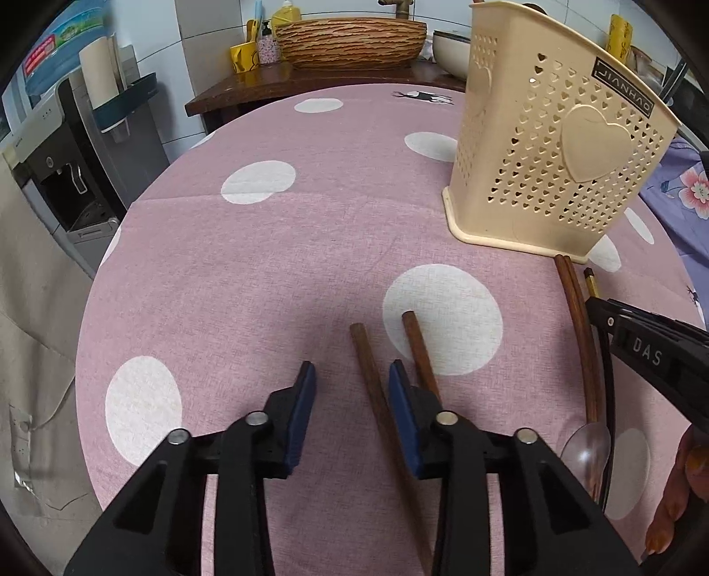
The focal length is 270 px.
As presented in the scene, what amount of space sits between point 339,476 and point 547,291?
17.1 centimetres

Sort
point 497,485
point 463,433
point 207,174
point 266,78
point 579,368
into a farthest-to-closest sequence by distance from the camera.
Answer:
point 266,78
point 207,174
point 579,368
point 497,485
point 463,433

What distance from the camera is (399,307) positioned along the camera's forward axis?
0.486ft

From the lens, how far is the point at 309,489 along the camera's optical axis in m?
0.100

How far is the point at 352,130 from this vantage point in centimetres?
26.3

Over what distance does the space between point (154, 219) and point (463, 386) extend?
0.909ft

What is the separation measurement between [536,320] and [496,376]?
50mm

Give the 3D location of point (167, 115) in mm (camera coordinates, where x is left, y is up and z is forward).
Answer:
(523, 512, 493)

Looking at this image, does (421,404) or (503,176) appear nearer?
(421,404)

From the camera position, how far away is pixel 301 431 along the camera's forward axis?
82mm

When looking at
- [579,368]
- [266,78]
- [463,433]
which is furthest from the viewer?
[266,78]

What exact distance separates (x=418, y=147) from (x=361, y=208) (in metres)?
0.121

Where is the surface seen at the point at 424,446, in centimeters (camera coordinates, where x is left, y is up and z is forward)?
(-2.0, -4.2, 6.6)

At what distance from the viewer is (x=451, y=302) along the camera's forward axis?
0.149 metres

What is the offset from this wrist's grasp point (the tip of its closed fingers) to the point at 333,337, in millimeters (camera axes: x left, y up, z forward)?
(10, 14, 8)

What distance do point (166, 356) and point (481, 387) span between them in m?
0.177

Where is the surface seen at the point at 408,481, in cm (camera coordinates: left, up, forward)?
(-2.5, -8.3, 10.1)

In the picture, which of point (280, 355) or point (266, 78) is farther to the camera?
point (266, 78)

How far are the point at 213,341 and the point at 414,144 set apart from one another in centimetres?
25.8

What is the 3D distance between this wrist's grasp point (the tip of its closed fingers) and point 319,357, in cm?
1.8

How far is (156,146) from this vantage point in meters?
0.547

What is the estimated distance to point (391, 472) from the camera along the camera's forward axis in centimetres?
10.4

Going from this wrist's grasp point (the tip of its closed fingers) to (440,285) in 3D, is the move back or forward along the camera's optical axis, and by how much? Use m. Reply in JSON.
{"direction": "forward", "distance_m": 0.025}

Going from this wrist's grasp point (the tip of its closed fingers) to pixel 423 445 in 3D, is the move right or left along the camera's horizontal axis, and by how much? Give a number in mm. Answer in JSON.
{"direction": "right", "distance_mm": 20}

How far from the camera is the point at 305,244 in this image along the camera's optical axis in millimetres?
172

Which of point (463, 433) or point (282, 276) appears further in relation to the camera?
point (282, 276)

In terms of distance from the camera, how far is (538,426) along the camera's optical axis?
109 millimetres
